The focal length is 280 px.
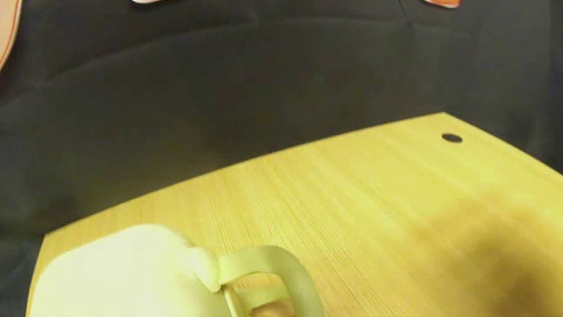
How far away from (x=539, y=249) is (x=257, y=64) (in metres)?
0.542

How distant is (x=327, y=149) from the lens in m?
0.545

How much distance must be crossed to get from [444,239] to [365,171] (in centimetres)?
19.7

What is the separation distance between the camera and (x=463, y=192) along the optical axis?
37.9 centimetres

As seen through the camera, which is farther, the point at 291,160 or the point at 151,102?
the point at 291,160

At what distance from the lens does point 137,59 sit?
1.180 ft

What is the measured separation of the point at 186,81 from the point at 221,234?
0.272 m

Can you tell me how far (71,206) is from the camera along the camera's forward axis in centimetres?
43.1

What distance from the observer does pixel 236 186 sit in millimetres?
470

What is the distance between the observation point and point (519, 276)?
219mm

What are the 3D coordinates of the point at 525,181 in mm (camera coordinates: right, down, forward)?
(456, 23, 377)

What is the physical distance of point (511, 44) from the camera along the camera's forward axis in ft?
1.568

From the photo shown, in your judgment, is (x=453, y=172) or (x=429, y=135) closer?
(x=453, y=172)

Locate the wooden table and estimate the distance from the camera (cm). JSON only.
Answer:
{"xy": [418, 237], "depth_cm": 31.2}

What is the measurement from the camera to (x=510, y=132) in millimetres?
636

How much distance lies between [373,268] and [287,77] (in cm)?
37.5

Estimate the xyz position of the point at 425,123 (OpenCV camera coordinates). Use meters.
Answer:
(0.347, -0.112, 0.619)

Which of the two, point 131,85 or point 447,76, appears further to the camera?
point 447,76
